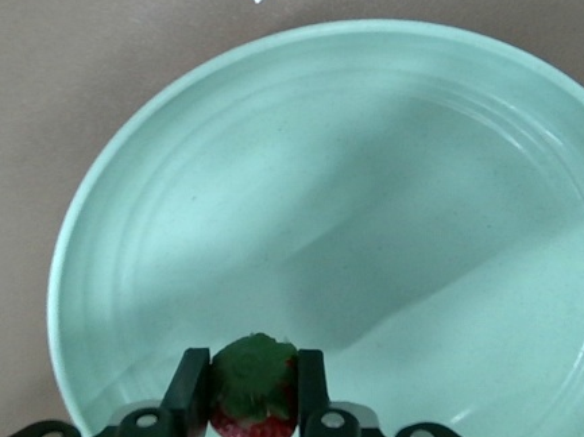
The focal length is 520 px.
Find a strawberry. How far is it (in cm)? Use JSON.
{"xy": [255, 398], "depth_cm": 13.7}
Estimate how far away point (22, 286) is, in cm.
18.4
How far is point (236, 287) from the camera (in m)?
0.177
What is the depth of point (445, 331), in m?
0.181
